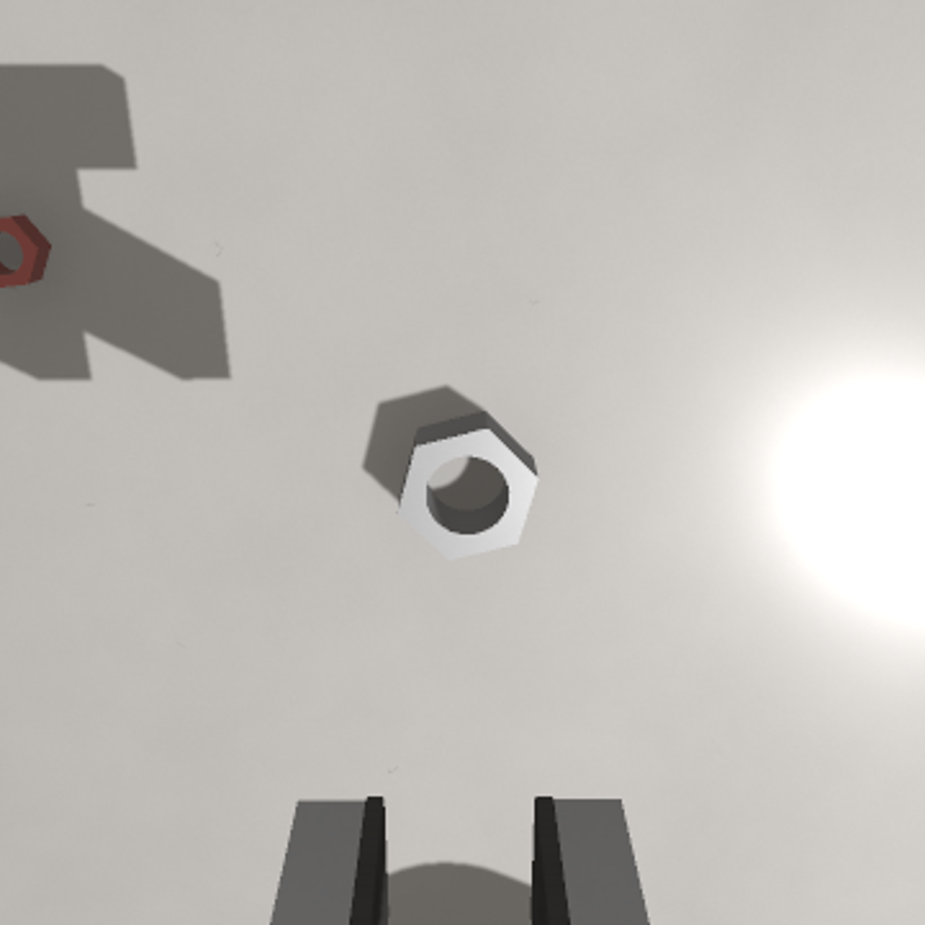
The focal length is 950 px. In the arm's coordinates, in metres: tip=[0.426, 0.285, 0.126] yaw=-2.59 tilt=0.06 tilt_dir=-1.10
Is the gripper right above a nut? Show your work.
Nut: at (474, 522)
Going straight down, the gripper lands at: (457, 547)
Error right in the image ≈ 0.003 m
Error up in the image ≈ 0.004 m
Image right, in the arm's axes = (cos(yaw), sin(yaw)) = (cos(-2.59), sin(-2.59)) = (-0.852, -0.524)
Image up, in the arm's axes = (-sin(yaw), cos(yaw)) = (0.524, -0.852)
Move = error right · image right + error up · image up = 0.003 · (-0.852, -0.524) + 0.004 · (0.524, -0.852) = (0.000, -0.005) m
New position = tip + move = (0.426, 0.285) + (0.000, -0.005) = (0.426, 0.280) m
Length of the move = √(0.000² + (-0.005)²) = 0.005 m
Lined up (within 0.02 m)? 0.005 < 0.02, so yes
